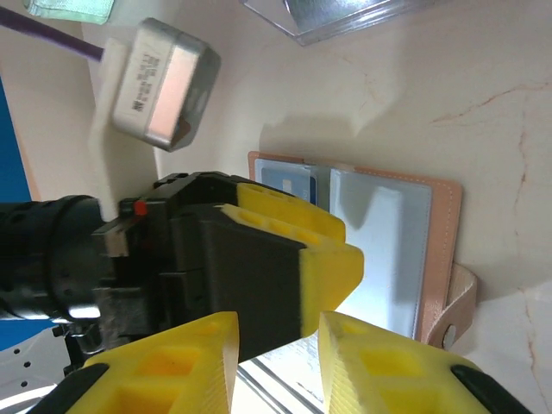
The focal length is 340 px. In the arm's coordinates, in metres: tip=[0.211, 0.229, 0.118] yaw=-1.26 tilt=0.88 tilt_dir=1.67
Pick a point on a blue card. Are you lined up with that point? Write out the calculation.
Blue card: at (289, 179)
Going straight down, the gripper lands at: (446, 238)
Error right in the picture ≈ -0.105 m
Error up in the picture ≈ 0.010 m
Picture right, in the arm's axes = (cos(yaw), sin(yaw)) = (cos(-1.26), sin(-1.26)) = (0.306, -0.952)
Picture up, in the arm's axes = (-sin(yaw), cos(yaw)) = (0.952, 0.306)
Move = error right · picture right + error up · picture up = -0.105 · (0.306, -0.952) + 0.010 · (0.952, 0.306) = (-0.023, 0.103) m
Goal = tip + move = (0.211, 0.229) + (-0.023, 0.103) = (0.188, 0.332) m
Length of the move = √((-0.023)² + 0.103²) = 0.106 m
Lined up (within 0.02 m)? 0.106 ≥ 0.02, so no
